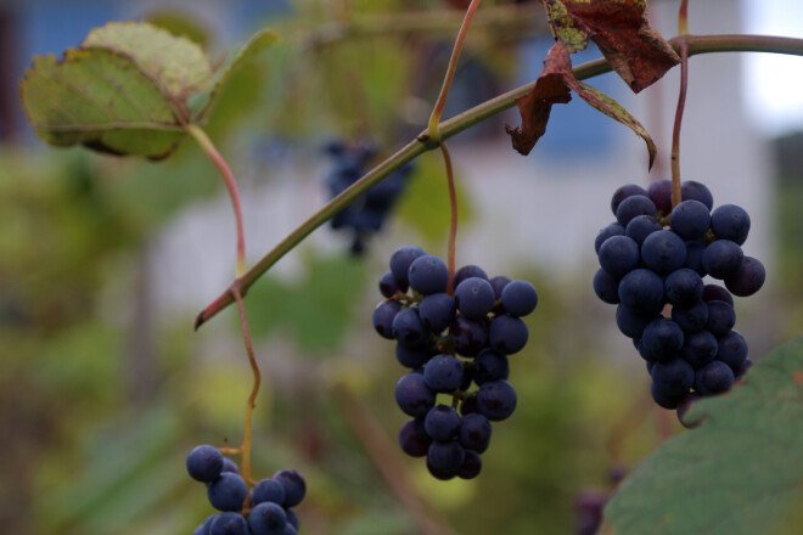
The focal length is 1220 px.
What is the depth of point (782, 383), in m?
0.35
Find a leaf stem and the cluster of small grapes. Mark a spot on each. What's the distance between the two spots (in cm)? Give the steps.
Leaf stem: pixel (229, 186), depth: about 47.8 cm
Cluster of small grapes: pixel (444, 350), depth: about 41.3 cm
Offset across the image: about 10.1 cm
Depth offset = 47.8 - 41.3 = 6.5 cm
Straight-line distance = sqrt(offset across the image^2 + depth offset^2) = sqrt(10.1^2 + 6.5^2) = 12.0 cm
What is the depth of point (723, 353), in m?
0.38
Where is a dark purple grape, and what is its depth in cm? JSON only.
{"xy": [661, 339], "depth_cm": 37.3}
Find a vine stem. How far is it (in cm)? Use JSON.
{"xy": [253, 389], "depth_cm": 41.9}
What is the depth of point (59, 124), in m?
0.51
